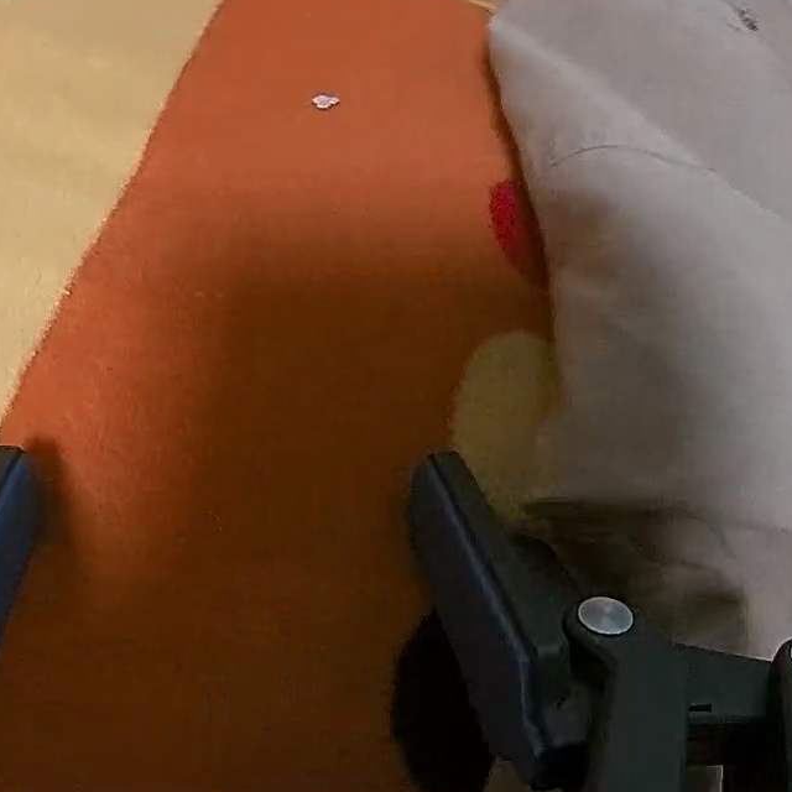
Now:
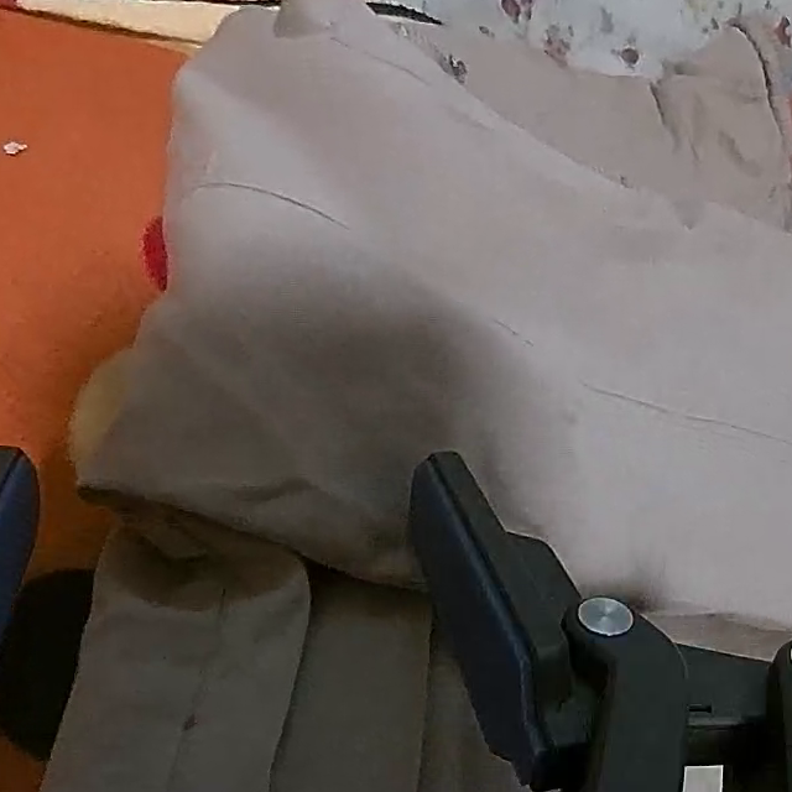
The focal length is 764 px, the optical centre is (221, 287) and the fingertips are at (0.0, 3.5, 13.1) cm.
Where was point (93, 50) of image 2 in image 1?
out of view
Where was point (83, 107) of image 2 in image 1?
[382, 56]
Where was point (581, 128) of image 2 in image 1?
out of view
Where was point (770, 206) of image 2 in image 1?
out of view
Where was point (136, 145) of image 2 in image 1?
[453, 101]
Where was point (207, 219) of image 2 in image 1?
[612, 187]
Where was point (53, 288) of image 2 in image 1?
[404, 266]
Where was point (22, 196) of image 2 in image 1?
[346, 158]
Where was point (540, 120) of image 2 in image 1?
out of view
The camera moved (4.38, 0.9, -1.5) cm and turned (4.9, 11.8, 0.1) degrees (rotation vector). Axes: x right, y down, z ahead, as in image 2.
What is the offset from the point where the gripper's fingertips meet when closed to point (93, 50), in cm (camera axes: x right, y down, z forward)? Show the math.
Match in image 1: out of view, so can't triangulate
Depth: about 25.5 cm
Right of the camera: about -4.5 cm
Down from the camera: about -8.3 cm
From the fingertips = (right, down, depth) - fingertips = (-4.5, -8.3, 25.5) - (0.0, 3.5, 13.1) = (-4.5, -11.8, 12.4) cm
Would closing now pinch that exact spot? no
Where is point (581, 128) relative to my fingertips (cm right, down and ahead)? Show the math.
Match in image 1: out of view, so can't triangulate
Depth: about 24.3 cm
Right of the camera: about 12.6 cm
Down from the camera: about -5.6 cm
From the fingertips = (right, down, depth) - fingertips = (12.6, -5.6, 24.3) - (0.0, 3.5, 13.1) = (12.6, -9.1, 11.2) cm
Would closing now pinch that exact spot? no
